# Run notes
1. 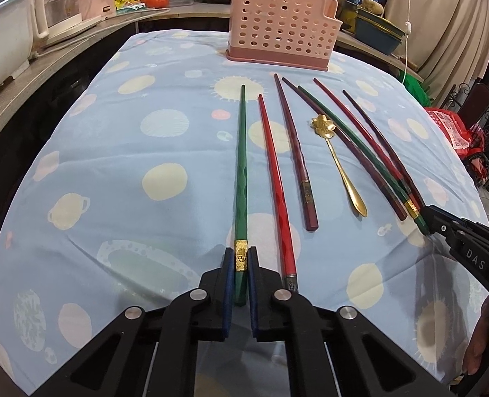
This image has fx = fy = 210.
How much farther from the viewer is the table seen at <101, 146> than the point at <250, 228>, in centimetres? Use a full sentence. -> How much farther the table seen at <101, 146> is than the point at <250, 228> from the camera: 2.5 centimeters.
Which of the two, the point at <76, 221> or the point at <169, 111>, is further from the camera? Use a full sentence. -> Of the point at <76, 221> and the point at <169, 111>, the one farther from the camera is the point at <169, 111>.
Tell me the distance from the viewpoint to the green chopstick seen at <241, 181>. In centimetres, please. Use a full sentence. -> The depth at the green chopstick seen at <241, 181> is 15.6 centimeters.
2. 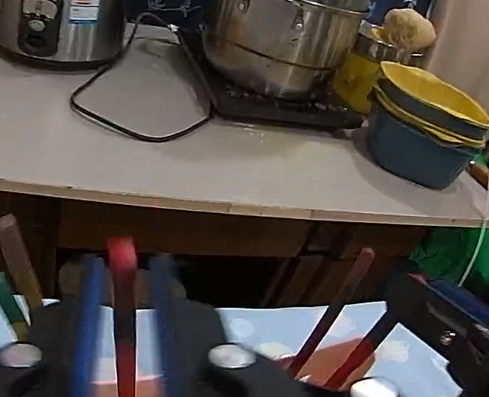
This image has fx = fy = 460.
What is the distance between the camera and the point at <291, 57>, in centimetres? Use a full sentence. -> As far as I can tell, the point at <291, 57> is 70.1 centimeters from the camera.
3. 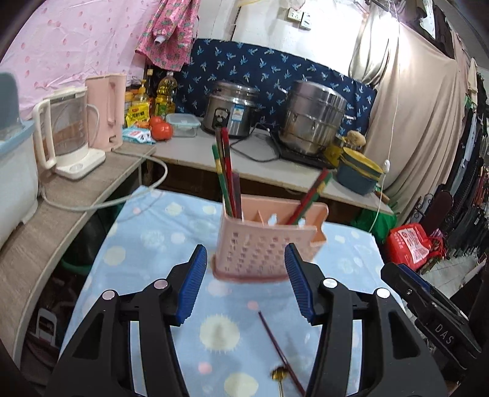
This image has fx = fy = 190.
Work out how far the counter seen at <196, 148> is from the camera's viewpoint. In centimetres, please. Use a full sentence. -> The counter seen at <196, 148> is at a depth of 68.0 centimeters.
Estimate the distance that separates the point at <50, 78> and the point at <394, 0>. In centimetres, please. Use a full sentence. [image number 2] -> The direct distance between the point at <50, 78> and the point at <394, 0> works out to 79.3 centimeters.
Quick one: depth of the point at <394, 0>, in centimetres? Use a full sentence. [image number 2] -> Relative to the camera, the point at <394, 0> sits at a depth of 98.7 centimeters.
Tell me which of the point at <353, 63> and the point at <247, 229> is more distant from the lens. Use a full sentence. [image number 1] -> For the point at <353, 63> versus the point at <247, 229>, the deeper object is the point at <353, 63>.
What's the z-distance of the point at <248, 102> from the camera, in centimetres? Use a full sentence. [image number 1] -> The photo places the point at <248, 102> at a depth of 21.9 centimeters.
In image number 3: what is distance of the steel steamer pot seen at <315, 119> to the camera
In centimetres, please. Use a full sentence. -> From where the picture was taken, the steel steamer pot seen at <315, 119> is about 69.0 centimeters away.
